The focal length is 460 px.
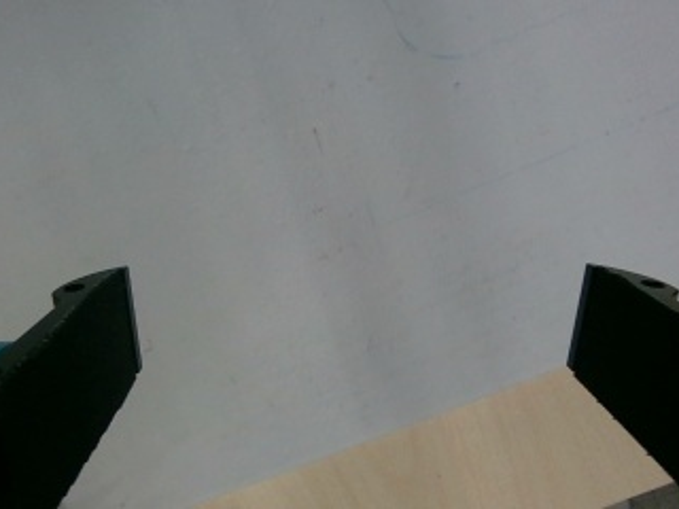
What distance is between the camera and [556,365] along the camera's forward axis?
285mm

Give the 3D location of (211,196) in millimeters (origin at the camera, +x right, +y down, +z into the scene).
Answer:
(-73, -33, 257)

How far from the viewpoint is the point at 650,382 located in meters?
0.08

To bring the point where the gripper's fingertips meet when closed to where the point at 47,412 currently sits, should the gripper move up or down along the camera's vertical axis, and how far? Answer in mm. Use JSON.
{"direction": "down", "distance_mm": 17}

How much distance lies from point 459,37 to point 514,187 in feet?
0.30

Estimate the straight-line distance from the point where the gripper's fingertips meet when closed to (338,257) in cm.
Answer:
15.4

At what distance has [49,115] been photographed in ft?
0.80

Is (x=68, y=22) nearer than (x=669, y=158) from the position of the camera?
Yes

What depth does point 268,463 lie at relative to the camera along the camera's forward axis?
27.4cm

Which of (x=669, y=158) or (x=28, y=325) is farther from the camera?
(x=669, y=158)

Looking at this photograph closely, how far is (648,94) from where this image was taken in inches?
10.84

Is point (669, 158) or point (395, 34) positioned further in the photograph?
point (669, 158)

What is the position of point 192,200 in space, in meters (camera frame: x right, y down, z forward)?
(-0.084, -0.031, 0.256)

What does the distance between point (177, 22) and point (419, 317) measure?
21.5 centimetres

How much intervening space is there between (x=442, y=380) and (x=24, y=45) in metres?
0.30

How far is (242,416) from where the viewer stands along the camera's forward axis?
270mm

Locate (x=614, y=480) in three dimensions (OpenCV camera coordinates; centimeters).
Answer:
(17.8, 14.7, 31.4)

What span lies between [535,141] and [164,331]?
0.24m

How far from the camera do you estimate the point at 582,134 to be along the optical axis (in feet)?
0.90

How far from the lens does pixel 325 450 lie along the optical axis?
27.7 cm

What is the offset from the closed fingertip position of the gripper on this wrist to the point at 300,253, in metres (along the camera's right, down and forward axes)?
(-0.023, -0.007, 0.152)

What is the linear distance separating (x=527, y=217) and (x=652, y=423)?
0.676 ft

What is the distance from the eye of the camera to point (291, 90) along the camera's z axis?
0.26 m

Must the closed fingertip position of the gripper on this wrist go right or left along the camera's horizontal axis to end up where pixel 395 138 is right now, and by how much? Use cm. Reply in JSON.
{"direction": "right", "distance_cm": 3.2}

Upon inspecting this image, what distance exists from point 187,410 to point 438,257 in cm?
17.2
